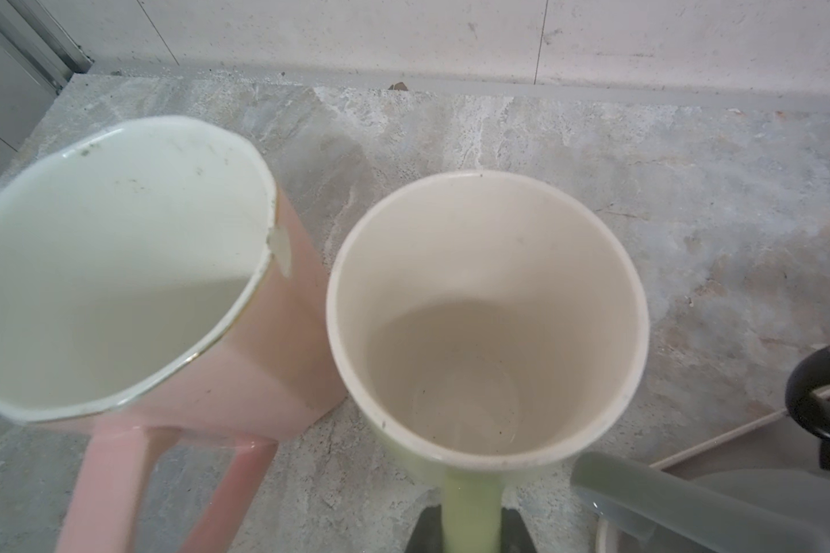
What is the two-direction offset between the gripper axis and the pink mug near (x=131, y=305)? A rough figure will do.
0.11 meters to the left; 0.03 meters up.

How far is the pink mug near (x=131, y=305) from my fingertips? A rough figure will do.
0.13 meters.

